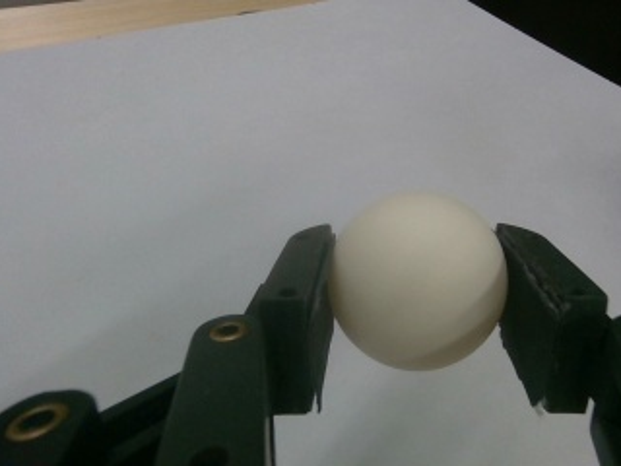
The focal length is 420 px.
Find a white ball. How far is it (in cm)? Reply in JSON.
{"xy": [420, 266], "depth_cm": 6.8}
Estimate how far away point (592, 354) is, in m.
0.07
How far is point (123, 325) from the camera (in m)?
0.17
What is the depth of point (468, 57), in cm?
40.9
